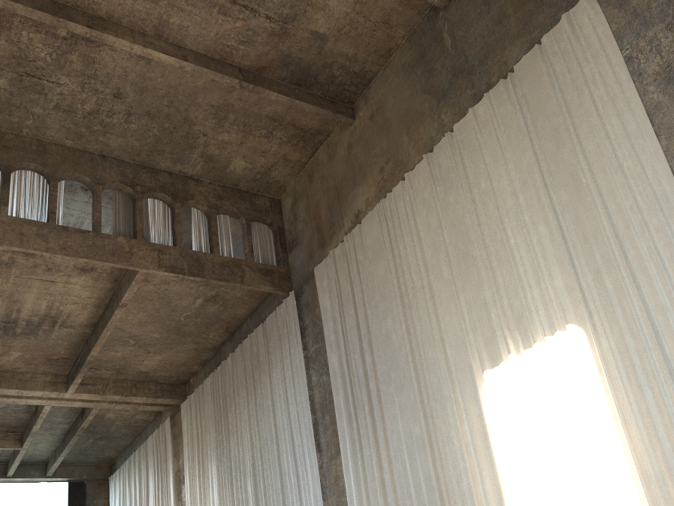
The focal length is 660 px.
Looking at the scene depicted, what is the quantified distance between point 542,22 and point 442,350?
5.20 meters

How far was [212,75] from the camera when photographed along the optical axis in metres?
13.2

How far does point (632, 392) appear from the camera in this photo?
7.68 meters

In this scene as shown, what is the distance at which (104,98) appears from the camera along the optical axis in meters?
13.8

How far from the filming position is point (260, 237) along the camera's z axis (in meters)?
16.8

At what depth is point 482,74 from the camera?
37.5ft

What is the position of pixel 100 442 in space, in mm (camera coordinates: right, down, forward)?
(-9113, 7248, 24775)

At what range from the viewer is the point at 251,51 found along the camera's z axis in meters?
13.3

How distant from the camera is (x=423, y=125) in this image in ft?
41.2

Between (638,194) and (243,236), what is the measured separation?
32.8ft

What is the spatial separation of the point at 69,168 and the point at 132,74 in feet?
8.45

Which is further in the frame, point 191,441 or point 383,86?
point 191,441

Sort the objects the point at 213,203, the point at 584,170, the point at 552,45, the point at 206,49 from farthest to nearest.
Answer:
the point at 213,203
the point at 206,49
the point at 552,45
the point at 584,170

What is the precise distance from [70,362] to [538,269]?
14.2 metres

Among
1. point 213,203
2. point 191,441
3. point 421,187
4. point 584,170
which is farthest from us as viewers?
point 191,441

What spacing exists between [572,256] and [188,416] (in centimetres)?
1442

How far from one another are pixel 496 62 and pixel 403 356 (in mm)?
5086

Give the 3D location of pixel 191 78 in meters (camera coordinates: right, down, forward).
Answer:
(-2.86, -3.39, 13.66)

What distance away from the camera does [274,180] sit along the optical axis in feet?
54.5

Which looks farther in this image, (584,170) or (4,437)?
(4,437)

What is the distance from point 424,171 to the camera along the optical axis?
12.0 metres

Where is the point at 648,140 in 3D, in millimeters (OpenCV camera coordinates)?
(3797, -1359, 8272)

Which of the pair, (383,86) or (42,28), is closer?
(42,28)
